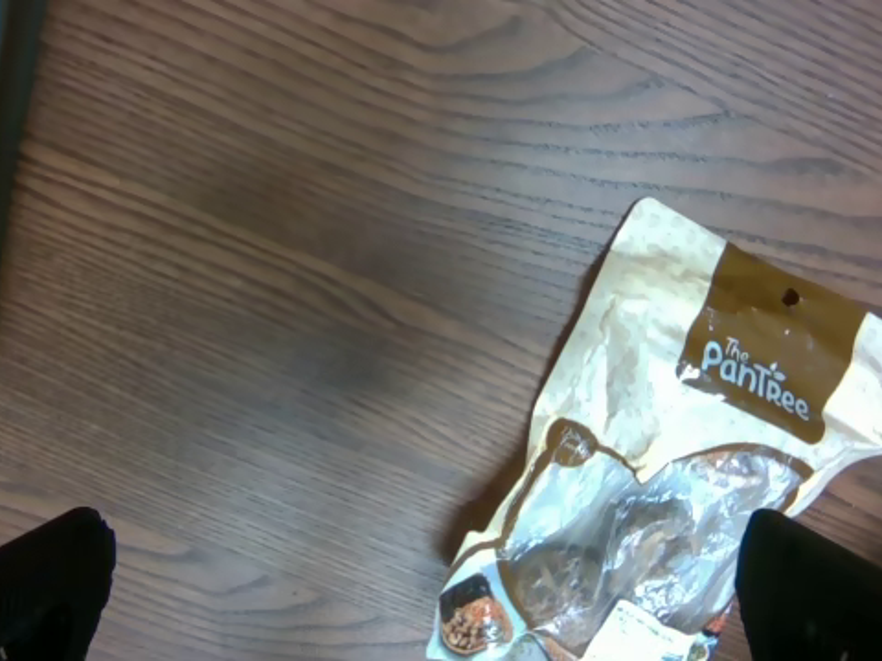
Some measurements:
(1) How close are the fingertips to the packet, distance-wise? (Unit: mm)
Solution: About 202 mm.
